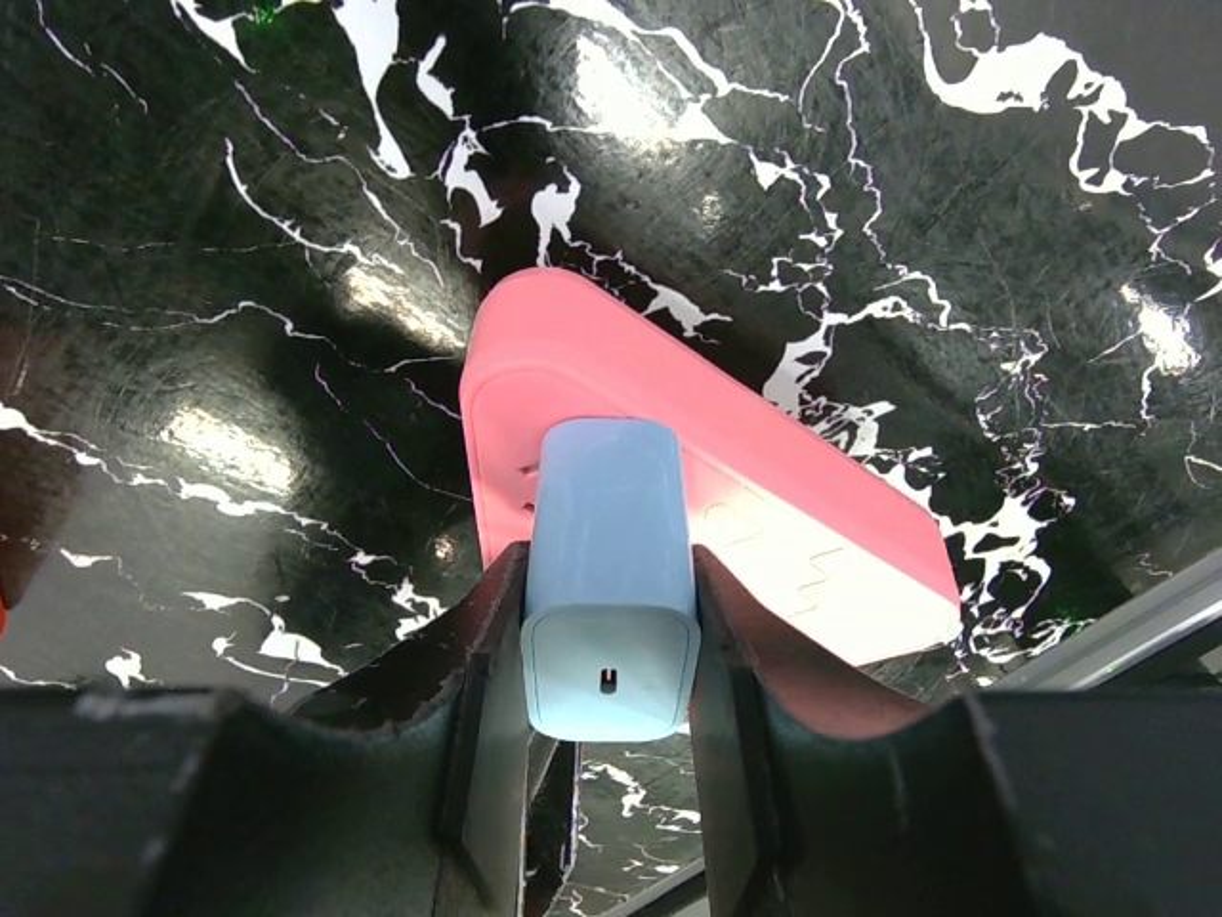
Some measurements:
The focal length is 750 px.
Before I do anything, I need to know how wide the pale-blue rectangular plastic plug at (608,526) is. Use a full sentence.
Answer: The physical width of the pale-blue rectangular plastic plug at (608,526) comes out to 1.0 inches.
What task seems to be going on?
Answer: The gripper seems to be plugging a held piece into a block or lifting it out.
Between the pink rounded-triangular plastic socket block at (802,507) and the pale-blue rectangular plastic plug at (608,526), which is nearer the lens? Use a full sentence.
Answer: In this photo, of the pale-blue rectangular plastic plug at (608,526) and the pink rounded-triangular plastic socket block at (802,507), the one closer to the camera is the pale-blue rectangular plastic plug.
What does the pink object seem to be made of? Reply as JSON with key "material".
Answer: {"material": "plastic"}
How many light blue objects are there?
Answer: There is one light blue object.
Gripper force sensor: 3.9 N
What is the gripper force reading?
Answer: The gripper force reading is 3.9 N.
